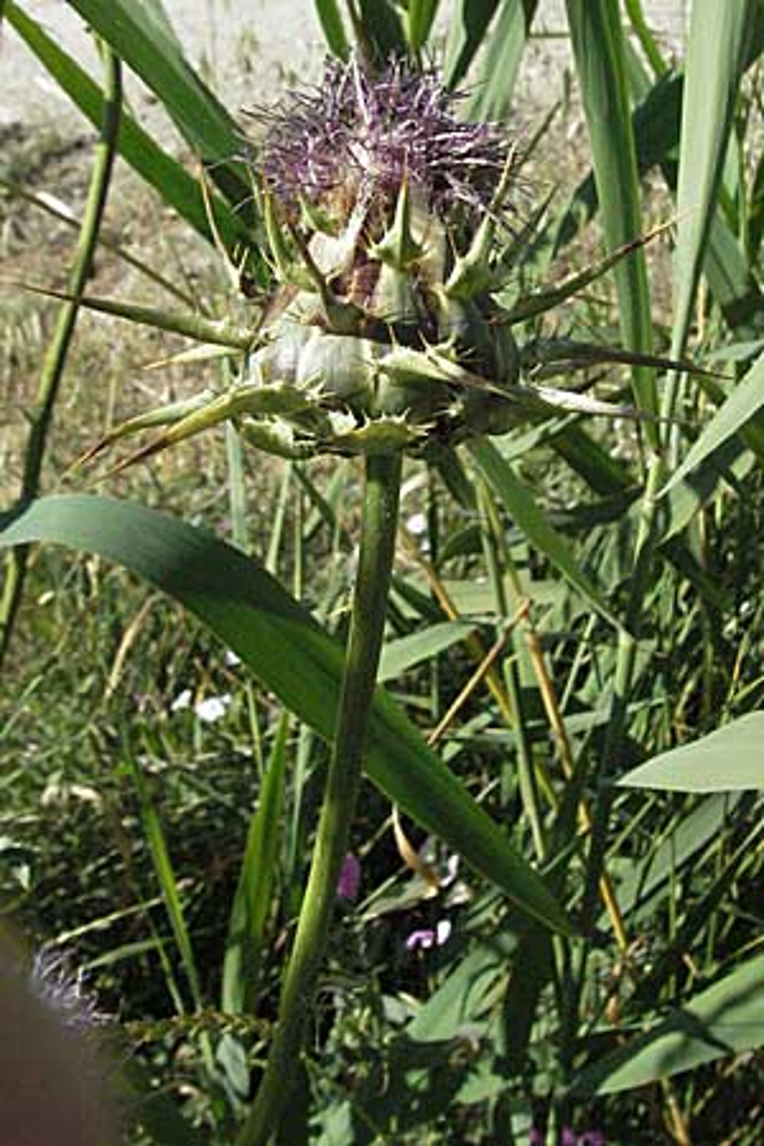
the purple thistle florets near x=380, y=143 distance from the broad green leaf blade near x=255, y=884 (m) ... 0.23
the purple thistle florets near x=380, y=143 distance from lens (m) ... 0.54
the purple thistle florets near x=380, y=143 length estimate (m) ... 0.05
